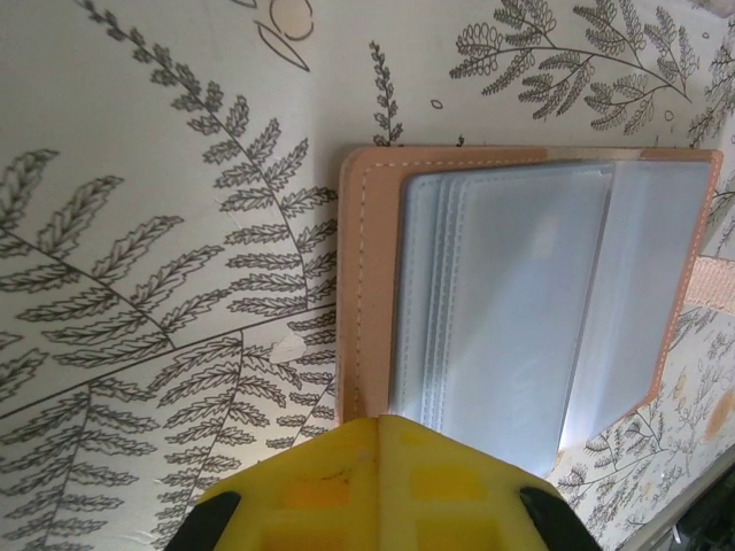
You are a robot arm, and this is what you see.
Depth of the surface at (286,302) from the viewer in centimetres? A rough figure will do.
Roughly 8cm.
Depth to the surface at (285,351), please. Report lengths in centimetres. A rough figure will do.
Roughly 9cm.
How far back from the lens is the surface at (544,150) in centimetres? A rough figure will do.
Roughly 11cm.
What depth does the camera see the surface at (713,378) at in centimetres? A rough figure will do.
Roughly 27cm.
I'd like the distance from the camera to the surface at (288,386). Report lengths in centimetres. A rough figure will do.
Roughly 9cm.
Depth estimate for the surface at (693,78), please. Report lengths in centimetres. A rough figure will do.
Roughly 15cm.
